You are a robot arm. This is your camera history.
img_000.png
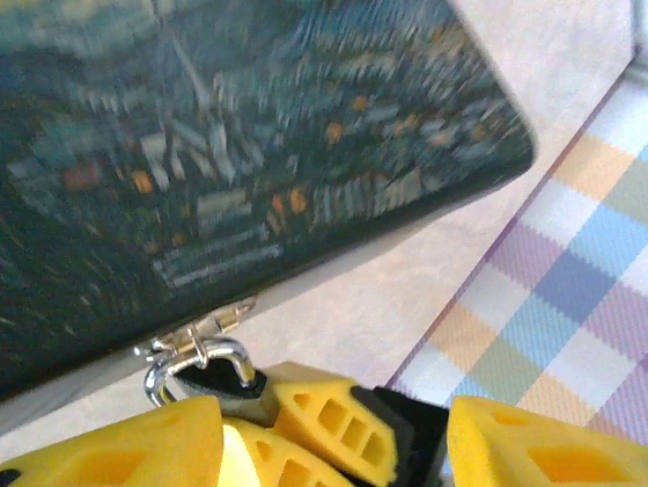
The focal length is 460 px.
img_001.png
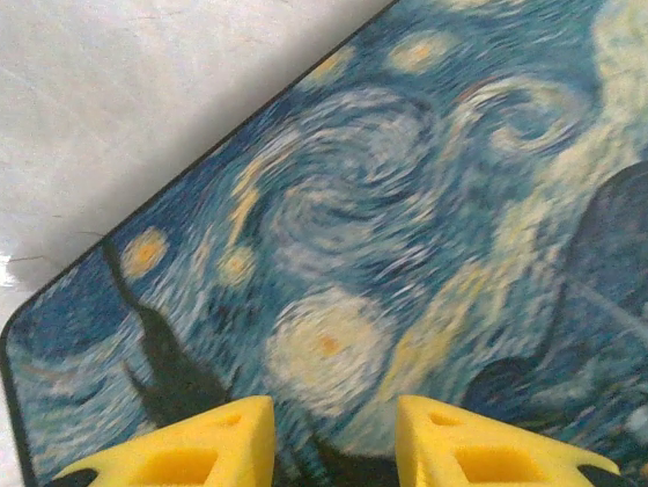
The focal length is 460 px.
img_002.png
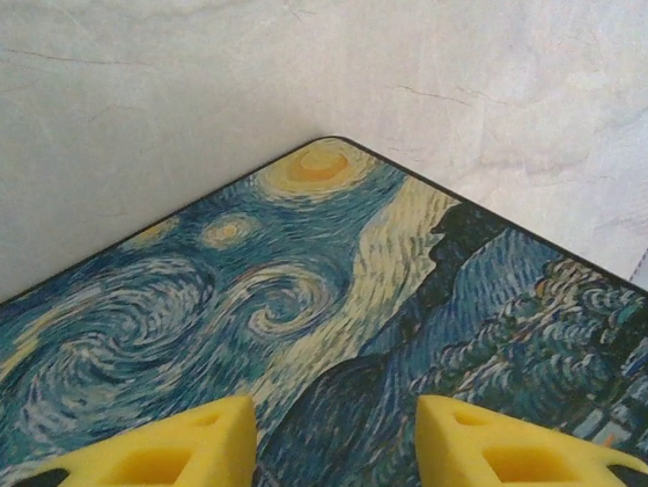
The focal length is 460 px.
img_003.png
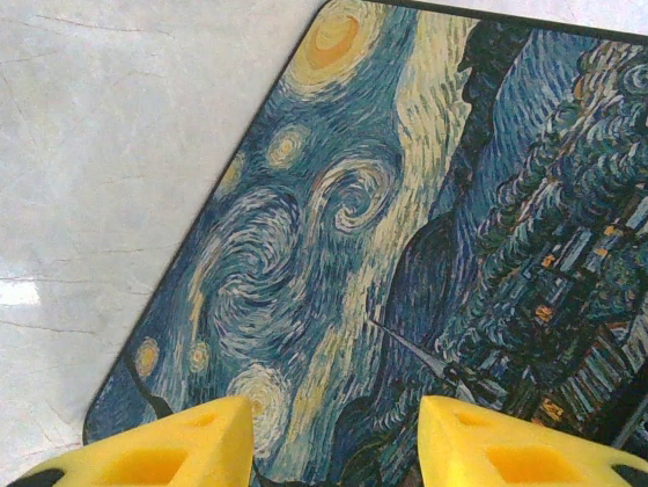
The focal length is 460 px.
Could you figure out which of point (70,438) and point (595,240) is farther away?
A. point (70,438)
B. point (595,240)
A. point (70,438)
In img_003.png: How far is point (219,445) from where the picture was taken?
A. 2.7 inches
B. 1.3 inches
A. 2.7 inches
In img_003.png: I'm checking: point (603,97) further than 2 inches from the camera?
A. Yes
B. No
A. Yes
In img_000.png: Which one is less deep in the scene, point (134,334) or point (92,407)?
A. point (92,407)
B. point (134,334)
B. point (134,334)
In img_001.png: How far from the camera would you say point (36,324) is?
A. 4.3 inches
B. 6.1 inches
B. 6.1 inches
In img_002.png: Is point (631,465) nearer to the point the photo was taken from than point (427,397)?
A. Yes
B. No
A. Yes
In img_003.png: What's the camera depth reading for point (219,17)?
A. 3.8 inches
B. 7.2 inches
B. 7.2 inches
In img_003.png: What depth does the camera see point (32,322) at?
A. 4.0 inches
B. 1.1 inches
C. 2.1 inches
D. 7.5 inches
D. 7.5 inches
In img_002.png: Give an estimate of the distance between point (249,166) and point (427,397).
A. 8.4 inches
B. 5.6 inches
B. 5.6 inches
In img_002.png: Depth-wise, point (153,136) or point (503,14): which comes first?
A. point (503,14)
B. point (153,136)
B. point (153,136)
